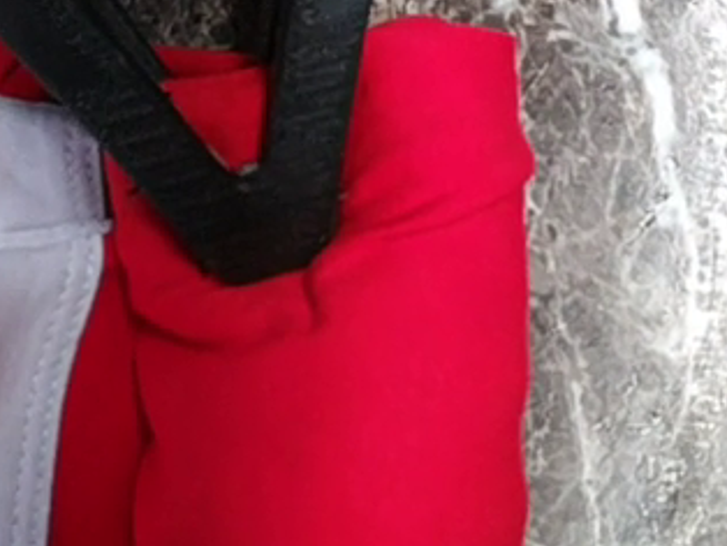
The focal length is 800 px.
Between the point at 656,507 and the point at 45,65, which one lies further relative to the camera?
the point at 656,507

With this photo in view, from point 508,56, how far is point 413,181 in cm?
2.7

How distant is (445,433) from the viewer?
3.78 inches

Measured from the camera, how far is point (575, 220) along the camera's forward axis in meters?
0.128

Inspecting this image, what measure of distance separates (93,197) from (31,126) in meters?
0.015

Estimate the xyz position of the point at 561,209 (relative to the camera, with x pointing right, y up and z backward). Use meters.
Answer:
(0.033, 0.010, -0.128)

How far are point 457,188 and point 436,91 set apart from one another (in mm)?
14

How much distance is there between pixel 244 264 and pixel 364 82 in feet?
0.095

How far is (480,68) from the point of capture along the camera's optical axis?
10.6 cm

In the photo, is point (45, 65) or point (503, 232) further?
point (503, 232)

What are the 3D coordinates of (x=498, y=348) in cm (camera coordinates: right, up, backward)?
(1.7, -1.0, -10.1)

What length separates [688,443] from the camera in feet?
0.406

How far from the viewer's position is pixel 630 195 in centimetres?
12.7

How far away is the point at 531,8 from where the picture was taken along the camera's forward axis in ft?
0.429

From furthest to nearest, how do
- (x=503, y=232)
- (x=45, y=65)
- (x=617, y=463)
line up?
(x=617, y=463)
(x=503, y=232)
(x=45, y=65)

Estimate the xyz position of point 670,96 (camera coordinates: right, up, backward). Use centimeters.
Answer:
(5.3, 2.9, -12.7)

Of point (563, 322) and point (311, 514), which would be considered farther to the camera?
point (563, 322)

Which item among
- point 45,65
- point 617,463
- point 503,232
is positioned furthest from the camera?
point 617,463

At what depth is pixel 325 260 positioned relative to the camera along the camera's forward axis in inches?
3.95

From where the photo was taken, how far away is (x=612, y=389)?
0.412ft

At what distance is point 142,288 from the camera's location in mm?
108

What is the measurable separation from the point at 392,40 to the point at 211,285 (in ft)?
0.135
